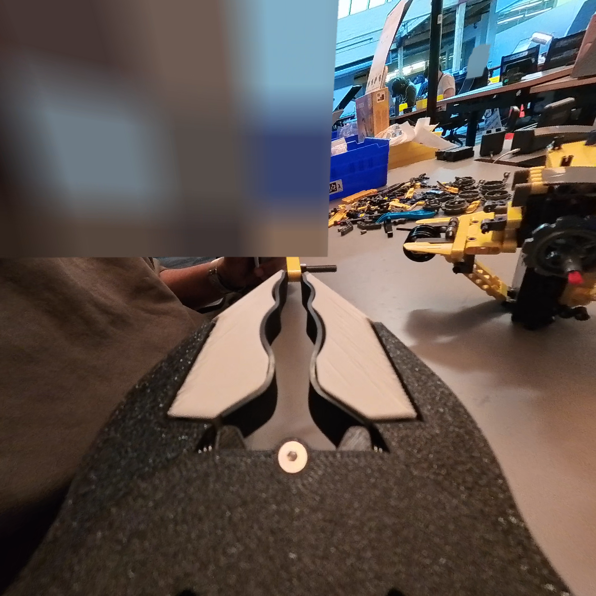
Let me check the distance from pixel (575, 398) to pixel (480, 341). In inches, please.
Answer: 2.4 inches
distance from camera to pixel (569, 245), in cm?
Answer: 14.6 centimeters
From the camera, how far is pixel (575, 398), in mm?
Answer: 158 millimeters
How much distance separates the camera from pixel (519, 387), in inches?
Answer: 6.8 inches
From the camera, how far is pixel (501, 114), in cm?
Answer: 287.6 centimeters
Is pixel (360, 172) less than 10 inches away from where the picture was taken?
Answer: no
